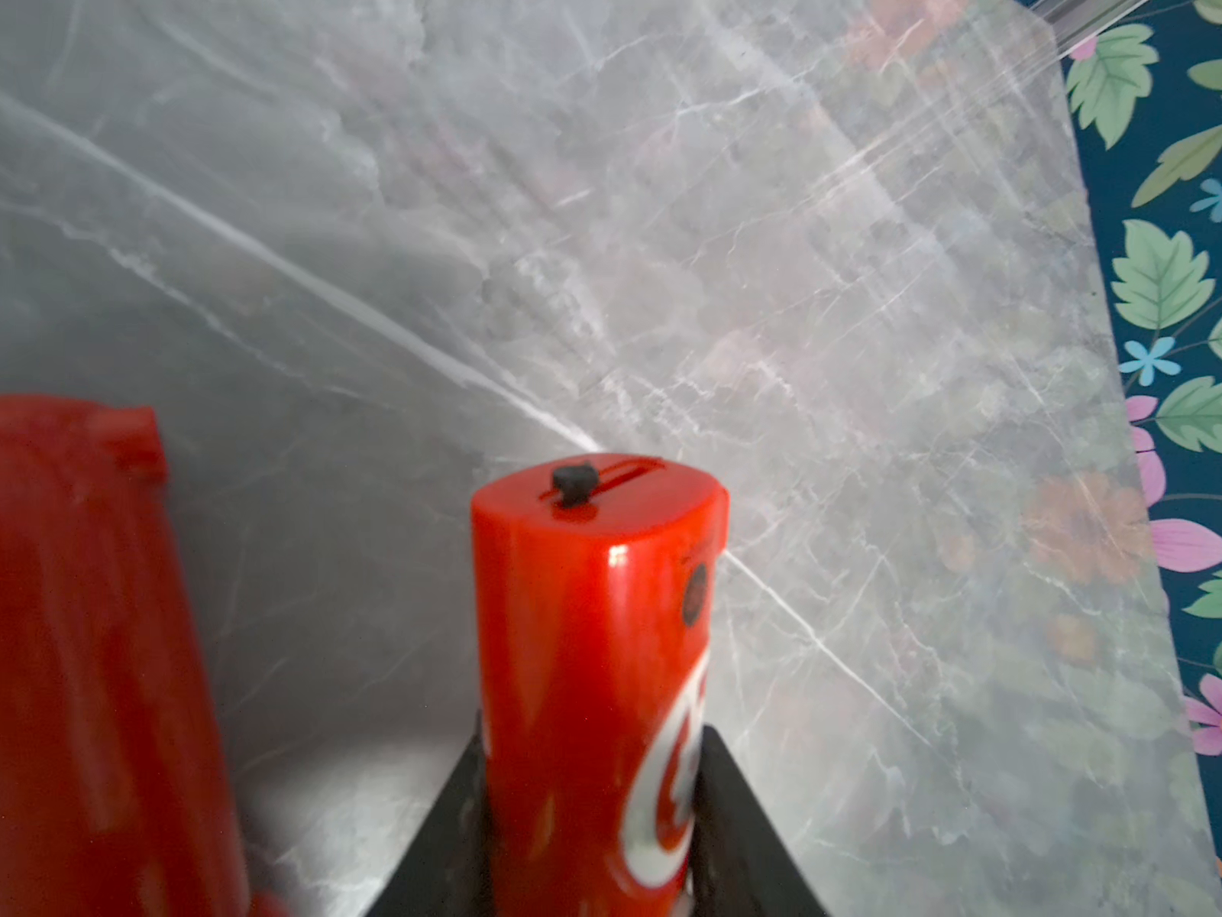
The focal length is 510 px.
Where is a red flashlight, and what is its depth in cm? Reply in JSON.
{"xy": [599, 533], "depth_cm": 6.0}
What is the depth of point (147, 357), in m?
0.106
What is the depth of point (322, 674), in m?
0.113
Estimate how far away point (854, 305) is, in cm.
21.7
